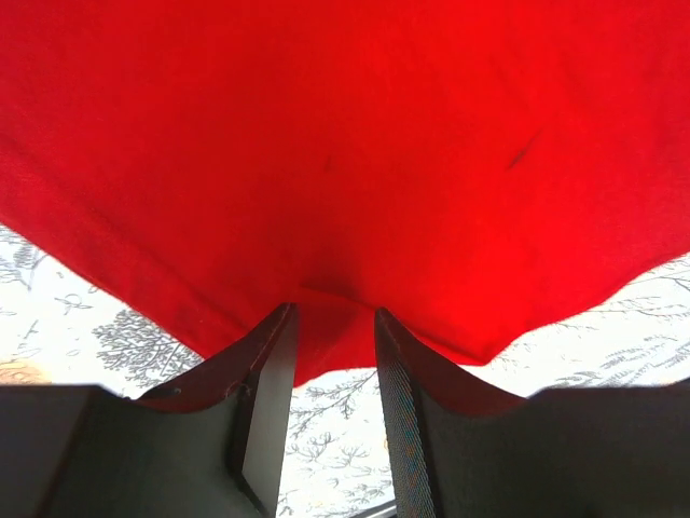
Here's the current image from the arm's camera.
From the lens, the spot at pixel (58,121) is about 0.118 metres away.
The spot at pixel (134,359) lies at roughly 0.184 metres from the camera.
The camera depth at the spot at pixel (495,76) is 0.119 metres.
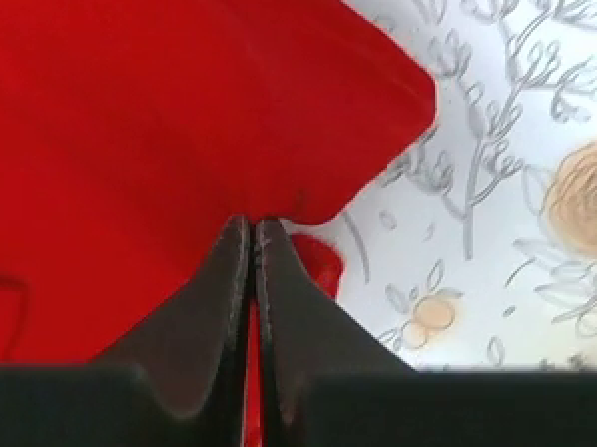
From the lens, the spot at pixel (438,322) is about 0.264 metres away.
The spot at pixel (264,182) lies at roughly 0.246 metres from the camera.
The camera depth at the spot at pixel (402,102) is 0.232 metres.
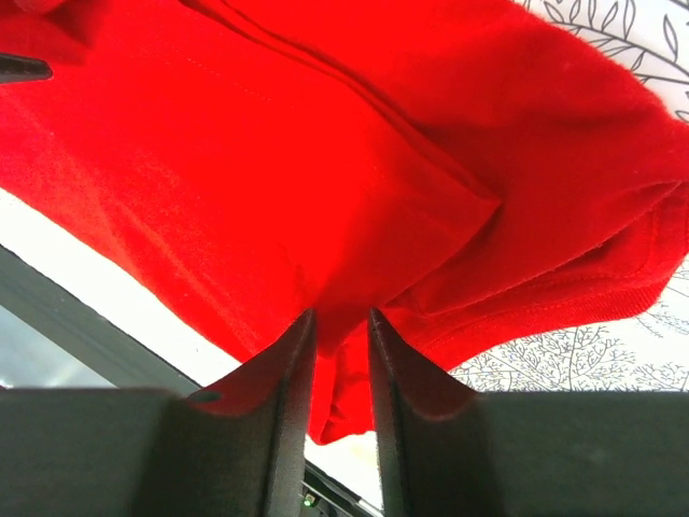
From the lens, the spot at pixel (212,228) is about 0.162 metres away.
The spot at pixel (498,346) lies at roughly 0.165 metres from the camera.
The camera depth at the spot at pixel (529,332) is 0.141 metres.
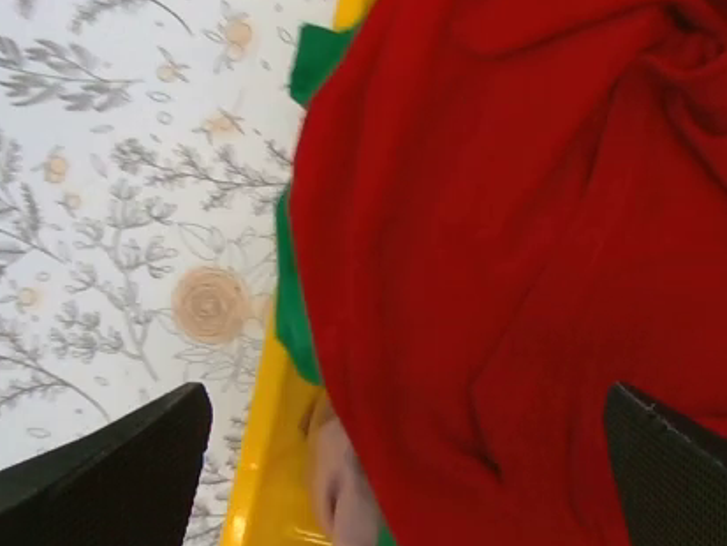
From the lens, the spot at pixel (615,296) is about 0.225 metres away.
The spot at pixel (345,376) lies at roughly 0.234 metres from the camera.
The camera depth at the spot at pixel (166,210) is 0.360 metres.
